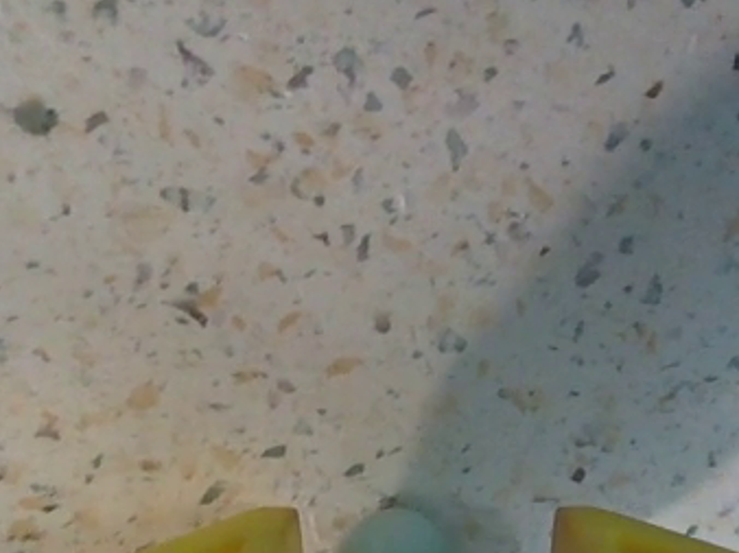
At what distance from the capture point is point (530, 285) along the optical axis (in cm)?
10.0

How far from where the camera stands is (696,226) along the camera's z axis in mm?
103

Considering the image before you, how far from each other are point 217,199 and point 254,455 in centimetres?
3.0

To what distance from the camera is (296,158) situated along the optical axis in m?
0.088

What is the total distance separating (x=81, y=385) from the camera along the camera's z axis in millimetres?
90

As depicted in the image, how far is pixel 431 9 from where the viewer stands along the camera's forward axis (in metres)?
0.087

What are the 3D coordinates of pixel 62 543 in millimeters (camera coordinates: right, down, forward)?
(-33, 29, 95)

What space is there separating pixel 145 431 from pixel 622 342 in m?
0.057

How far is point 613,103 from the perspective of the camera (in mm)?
95

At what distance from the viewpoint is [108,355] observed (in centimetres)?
9.0

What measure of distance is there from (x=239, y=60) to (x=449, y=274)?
0.033 meters

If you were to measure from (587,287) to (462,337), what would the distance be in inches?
0.65

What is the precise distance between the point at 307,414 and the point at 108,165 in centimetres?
3.5

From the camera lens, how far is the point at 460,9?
8.7 cm

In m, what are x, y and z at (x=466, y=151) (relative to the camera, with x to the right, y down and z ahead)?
(0.011, -0.014, 0.092)

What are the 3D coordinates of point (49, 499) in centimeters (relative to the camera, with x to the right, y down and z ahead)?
(-3.4, 2.3, 9.3)

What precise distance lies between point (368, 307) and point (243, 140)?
2.3cm

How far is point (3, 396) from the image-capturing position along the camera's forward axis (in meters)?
0.088
